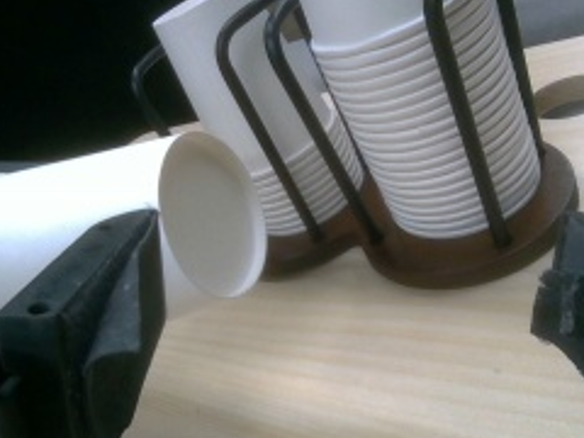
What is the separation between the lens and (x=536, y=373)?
0.593ft

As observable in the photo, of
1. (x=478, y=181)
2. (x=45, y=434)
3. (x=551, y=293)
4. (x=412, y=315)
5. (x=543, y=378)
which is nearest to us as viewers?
(x=45, y=434)

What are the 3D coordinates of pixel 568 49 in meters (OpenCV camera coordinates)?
(0.191, -0.117, 0.355)

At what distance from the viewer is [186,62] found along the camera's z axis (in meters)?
0.26

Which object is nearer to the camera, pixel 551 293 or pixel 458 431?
pixel 551 293

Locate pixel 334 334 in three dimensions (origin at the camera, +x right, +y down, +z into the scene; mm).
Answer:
(20, 53, 243)

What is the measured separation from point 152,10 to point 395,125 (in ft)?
4.18

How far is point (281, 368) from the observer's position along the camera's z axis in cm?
24.2

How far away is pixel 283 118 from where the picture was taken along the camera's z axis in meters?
0.27

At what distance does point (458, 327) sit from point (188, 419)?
128mm

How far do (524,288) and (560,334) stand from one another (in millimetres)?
130

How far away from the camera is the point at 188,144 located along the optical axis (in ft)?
0.53

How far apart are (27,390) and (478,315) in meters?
0.18

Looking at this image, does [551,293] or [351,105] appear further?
[351,105]

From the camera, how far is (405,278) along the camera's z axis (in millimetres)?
241

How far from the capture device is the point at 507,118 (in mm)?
217

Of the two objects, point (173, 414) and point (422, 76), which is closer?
point (422, 76)

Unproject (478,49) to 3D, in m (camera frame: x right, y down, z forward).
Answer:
(0.071, -0.065, 0.198)

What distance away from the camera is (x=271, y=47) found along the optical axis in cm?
21.1

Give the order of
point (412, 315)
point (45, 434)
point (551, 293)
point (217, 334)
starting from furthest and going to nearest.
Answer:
point (217, 334) > point (412, 315) > point (551, 293) > point (45, 434)

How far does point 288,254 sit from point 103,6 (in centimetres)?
127.0

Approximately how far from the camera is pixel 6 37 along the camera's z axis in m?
1.20

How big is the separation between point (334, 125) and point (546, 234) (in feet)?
0.42
